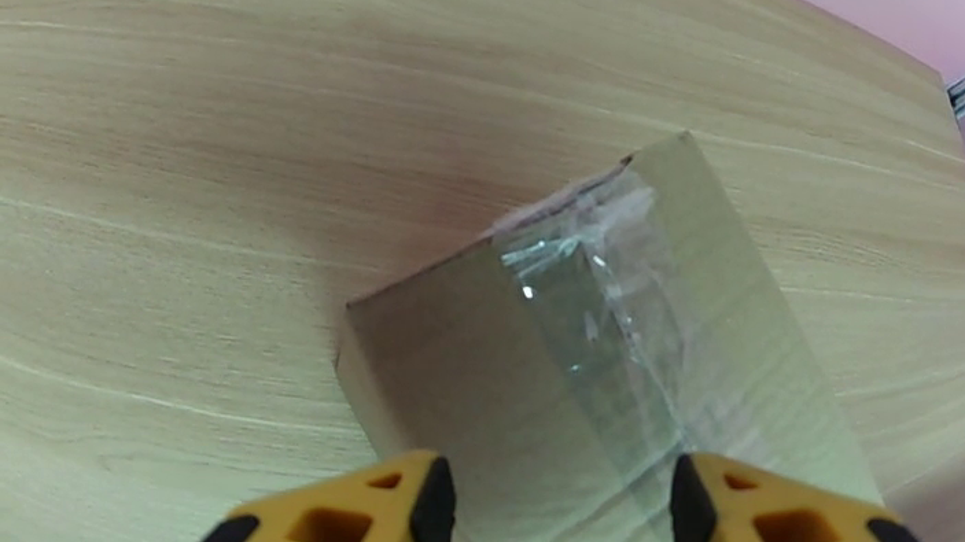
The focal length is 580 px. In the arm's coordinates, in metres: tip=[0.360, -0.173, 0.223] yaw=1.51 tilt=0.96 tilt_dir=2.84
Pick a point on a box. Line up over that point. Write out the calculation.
Box: at (615, 331)
Going straight down, the gripper lands at: (493, 463)
Gap right in the image ≈ 0.034 m
Gap up in the image ≈ 0.038 m
Image right, in the arm's axes = (cos(yaw), sin(yaw)) = (cos(1.51), sin(1.51)) = (0.061, 0.998)
Image up, in the arm's axes = (-sin(yaw), cos(yaw)) = (-0.998, 0.061)
Move = gap right * image right + gap up * image up = 0.034 * (0.061, 0.998) + 0.038 * (-0.998, 0.061) = (-0.036, 0.036) m
Target = tip + move = (0.360, -0.173) + (-0.036, 0.036) = (0.324, -0.137) m
Distance to move = sqrt((-0.036)^2 + 0.036^2) = 0.051 m
Lined up before moving (within 0.02 m)? 0.051 >= 0.02, so no
